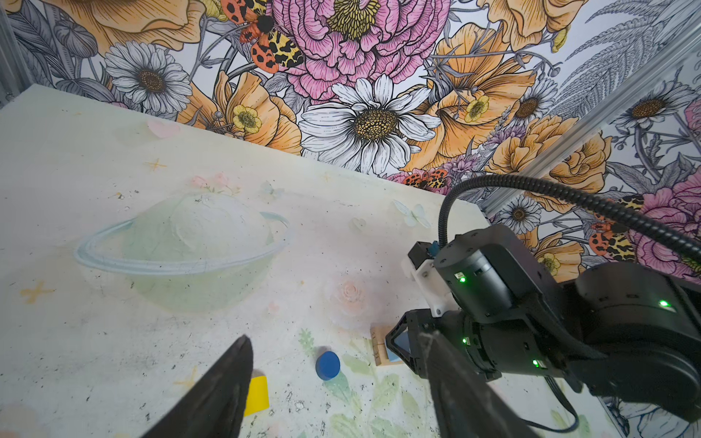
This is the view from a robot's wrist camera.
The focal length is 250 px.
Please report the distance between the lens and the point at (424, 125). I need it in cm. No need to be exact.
61 cm
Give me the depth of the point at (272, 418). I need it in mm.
280 mm
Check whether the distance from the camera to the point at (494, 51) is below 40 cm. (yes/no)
no
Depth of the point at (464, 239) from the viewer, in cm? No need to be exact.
23 cm
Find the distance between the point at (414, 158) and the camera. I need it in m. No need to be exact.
0.68 m
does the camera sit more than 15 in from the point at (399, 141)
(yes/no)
yes
